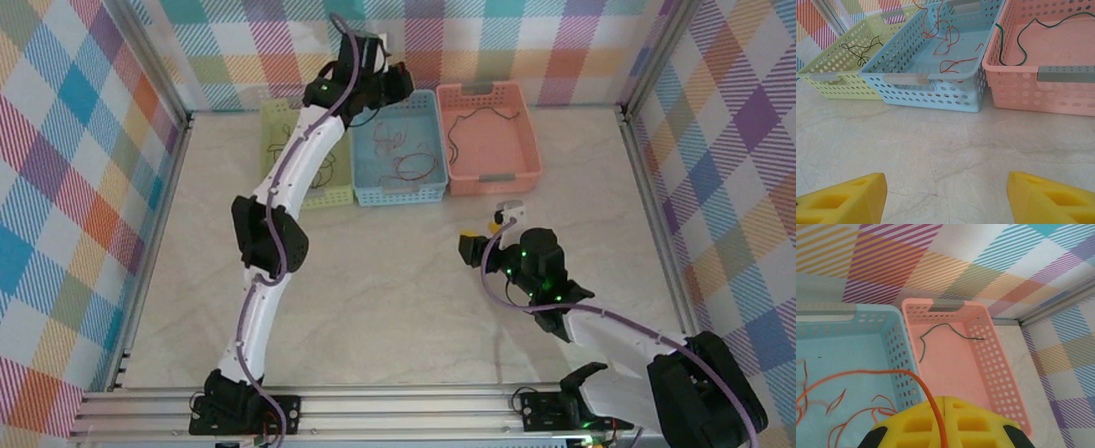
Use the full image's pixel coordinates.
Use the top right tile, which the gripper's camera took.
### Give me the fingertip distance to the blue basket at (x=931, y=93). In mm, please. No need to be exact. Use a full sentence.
The gap from the gripper tips to the blue basket at (x=931, y=93) is around 203 mm.

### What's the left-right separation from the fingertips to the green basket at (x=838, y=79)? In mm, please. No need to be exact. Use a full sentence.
The TCP must translate sideways to align with the green basket at (x=838, y=79), by 203 mm left.

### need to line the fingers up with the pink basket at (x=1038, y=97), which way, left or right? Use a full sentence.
The pink basket at (x=1038, y=97) is positioned to the gripper's right.

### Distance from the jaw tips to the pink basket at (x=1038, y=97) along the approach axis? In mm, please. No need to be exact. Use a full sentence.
Projected onto the approach axis, the distance from the fingertips to the pink basket at (x=1038, y=97) comes to 151 mm.

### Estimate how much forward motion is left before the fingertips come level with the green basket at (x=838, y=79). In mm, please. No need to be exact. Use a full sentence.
The green basket at (x=838, y=79) lies ahead of the gripper tips, along the gripper axis, by 270 mm.

